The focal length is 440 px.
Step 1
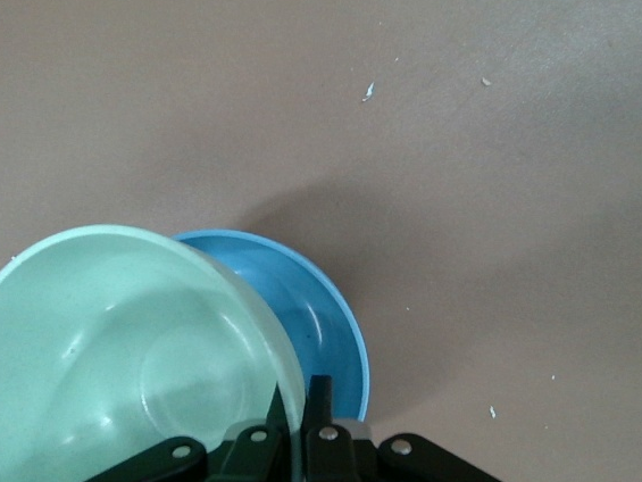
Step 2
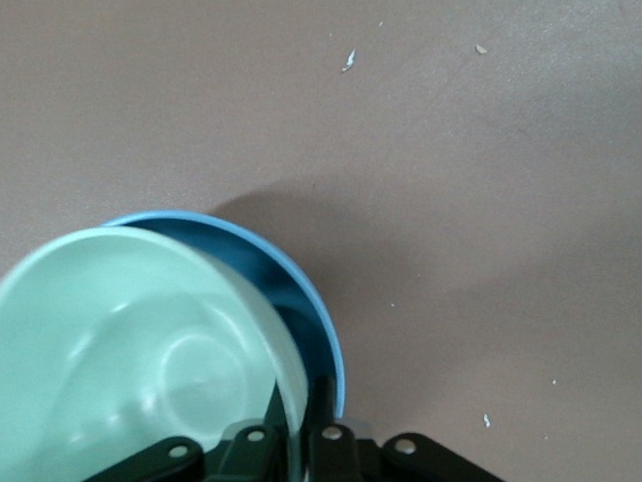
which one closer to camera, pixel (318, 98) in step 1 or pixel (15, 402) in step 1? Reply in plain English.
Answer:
Pixel (15, 402) in step 1 is closest.
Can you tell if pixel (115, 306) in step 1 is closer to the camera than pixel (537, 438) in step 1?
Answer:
yes
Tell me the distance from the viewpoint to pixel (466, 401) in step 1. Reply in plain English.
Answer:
9.2 in from the camera.
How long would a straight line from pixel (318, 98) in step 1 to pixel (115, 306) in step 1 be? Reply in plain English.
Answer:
Approximately 5.4 in.
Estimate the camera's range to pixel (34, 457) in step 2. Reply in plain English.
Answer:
Approximately 6.6 in.
